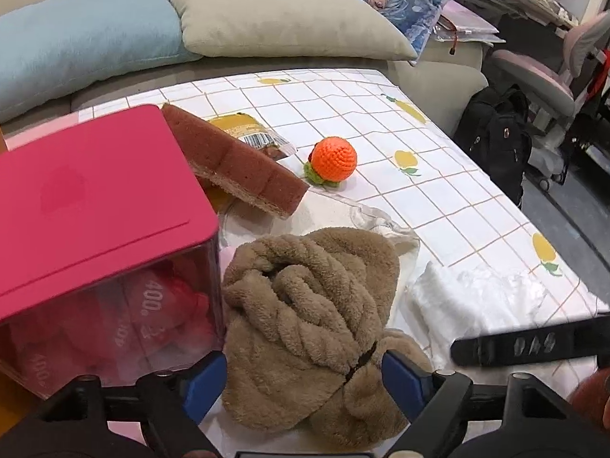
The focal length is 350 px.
A gripper sweeps horizontally across the image from the right edge to the left edge. Which does it pass first, the orange crocheted ball or the brown sponge?
Answer:
the orange crocheted ball
If a robot mixed up left and right and fetched what it thought was the right one of the brown sponge and the orange crocheted ball in this image, which would it bring, the orange crocheted ball or the brown sponge?
Answer:
the brown sponge
